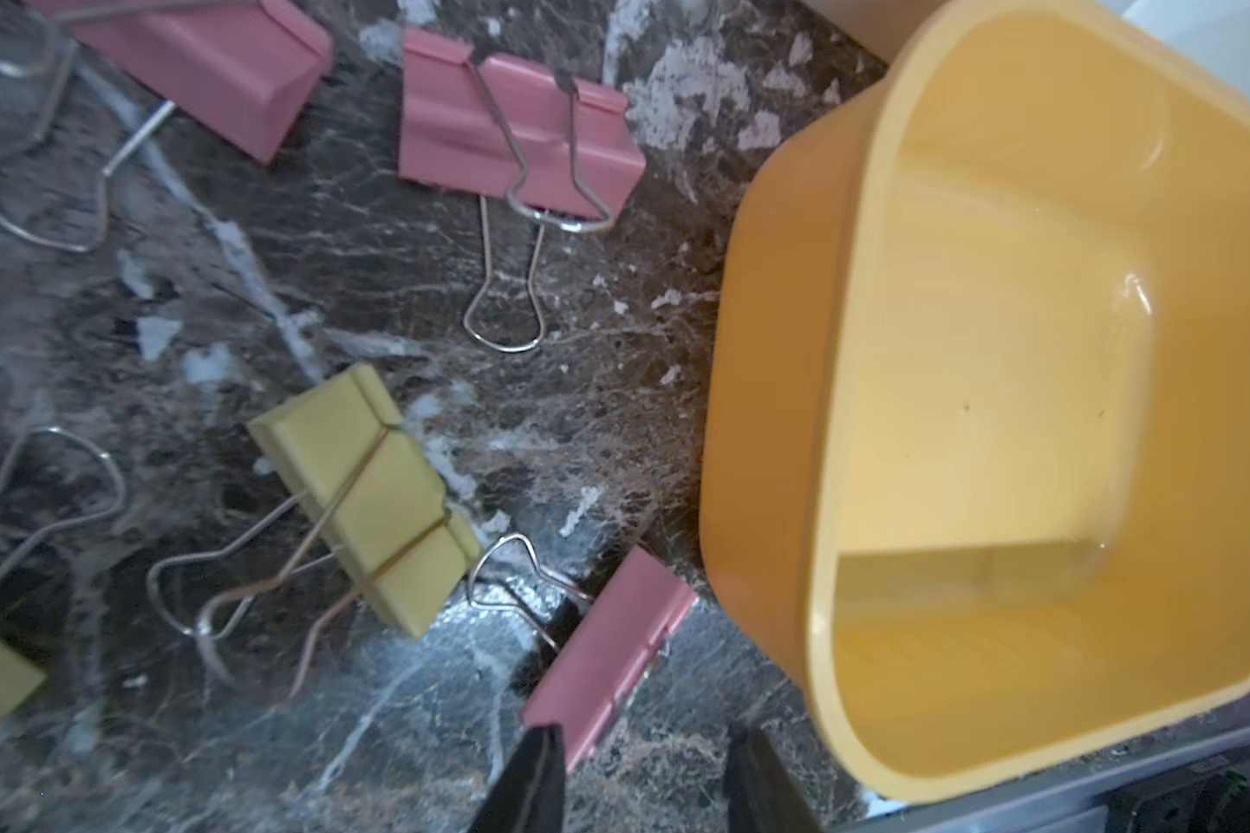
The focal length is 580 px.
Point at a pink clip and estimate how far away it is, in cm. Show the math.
Pixel: (644, 601)
Edge pixels: (570, 637), (637, 682)
Size in pixels = √((637 - 570)² + (682 - 637)²) = 81 px
Actual size ≈ 2.0 cm
Distance from the camera = focal length · actual size / size in pixels = 580 · 2.0 / 81 = 14.3 cm
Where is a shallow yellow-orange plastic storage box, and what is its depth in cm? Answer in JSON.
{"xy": [1043, 323], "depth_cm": 22.4}
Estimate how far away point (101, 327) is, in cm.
11.0
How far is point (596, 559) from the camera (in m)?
0.160
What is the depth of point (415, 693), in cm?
14.4
